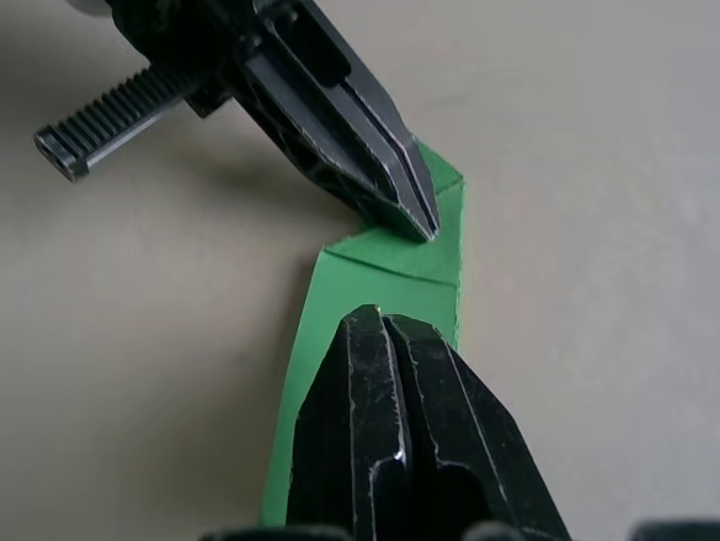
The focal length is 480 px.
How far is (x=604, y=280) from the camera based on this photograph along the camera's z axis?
0.171m

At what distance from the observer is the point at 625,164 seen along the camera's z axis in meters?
0.203

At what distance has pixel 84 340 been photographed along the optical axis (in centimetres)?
14.2

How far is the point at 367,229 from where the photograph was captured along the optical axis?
0.557 feet

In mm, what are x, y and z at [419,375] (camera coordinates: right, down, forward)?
(8, 15, 70)

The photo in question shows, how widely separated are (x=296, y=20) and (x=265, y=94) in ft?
0.086

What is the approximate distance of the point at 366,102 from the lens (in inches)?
5.93

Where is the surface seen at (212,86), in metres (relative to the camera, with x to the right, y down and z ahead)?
(-0.047, -0.058, 0.151)

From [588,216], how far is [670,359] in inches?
2.32

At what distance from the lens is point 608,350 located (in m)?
0.158

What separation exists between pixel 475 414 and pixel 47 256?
0.492ft

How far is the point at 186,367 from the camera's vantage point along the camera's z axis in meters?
0.141

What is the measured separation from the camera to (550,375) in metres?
0.153

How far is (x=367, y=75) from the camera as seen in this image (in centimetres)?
15.6

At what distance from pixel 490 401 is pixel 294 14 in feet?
0.409

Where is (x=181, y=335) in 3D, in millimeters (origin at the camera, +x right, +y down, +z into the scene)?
(-55, 20, 147)

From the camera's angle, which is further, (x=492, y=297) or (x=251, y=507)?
(x=492, y=297)

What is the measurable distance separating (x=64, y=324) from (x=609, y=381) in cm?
17.0

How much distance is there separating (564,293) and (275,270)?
3.94 inches

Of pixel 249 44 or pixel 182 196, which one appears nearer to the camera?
pixel 249 44

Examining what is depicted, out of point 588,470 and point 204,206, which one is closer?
point 588,470
